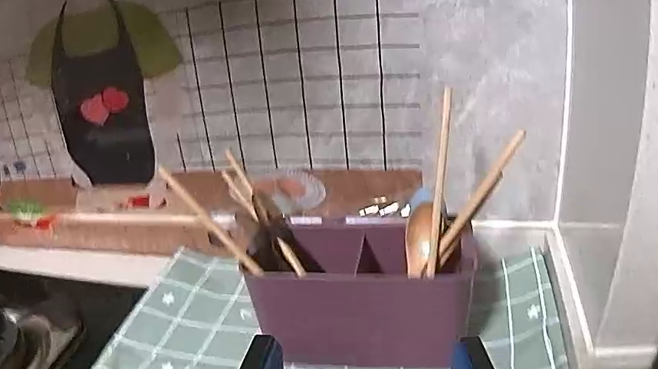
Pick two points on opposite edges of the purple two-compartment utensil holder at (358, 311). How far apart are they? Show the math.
Actual size ~ 17.9 cm
Edge pixels: (248, 290), (470, 295)
Apparent size = sqrt((470 - 248)**2 + (295 - 290)**2) = 222 px
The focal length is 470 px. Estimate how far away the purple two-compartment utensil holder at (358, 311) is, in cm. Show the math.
Distance from the camera = focal length * actual size / apparent size = 470 * 17.9 / 222 = 37.9 cm
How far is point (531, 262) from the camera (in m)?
0.478
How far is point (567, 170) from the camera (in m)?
0.446
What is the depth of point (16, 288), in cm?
53.8
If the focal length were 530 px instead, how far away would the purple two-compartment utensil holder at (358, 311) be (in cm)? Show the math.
Distance from the camera = focal length * actual size / apparent size = 530 * 17.9 / 222 = 42.7 cm
